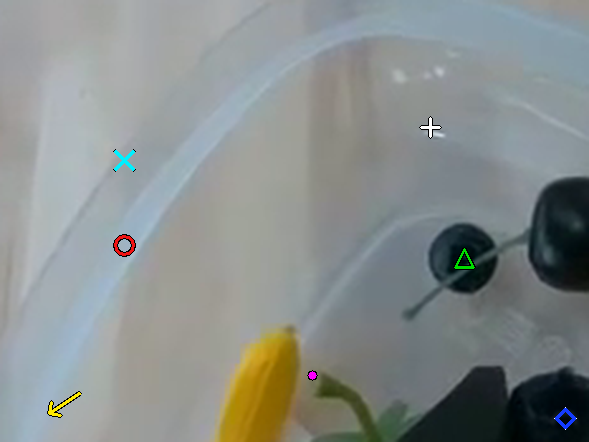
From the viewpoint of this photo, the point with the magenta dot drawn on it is 8.1 inches away.
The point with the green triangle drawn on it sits 7.1 inches from the camera.
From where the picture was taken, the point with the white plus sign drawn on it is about 8.5 inches away.
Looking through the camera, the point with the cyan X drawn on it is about 11.4 inches away.
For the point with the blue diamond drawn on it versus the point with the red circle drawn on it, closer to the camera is the point with the blue diamond drawn on it.
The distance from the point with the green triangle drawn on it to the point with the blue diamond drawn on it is 3.5 inches.
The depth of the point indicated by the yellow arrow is 10.4 inches.
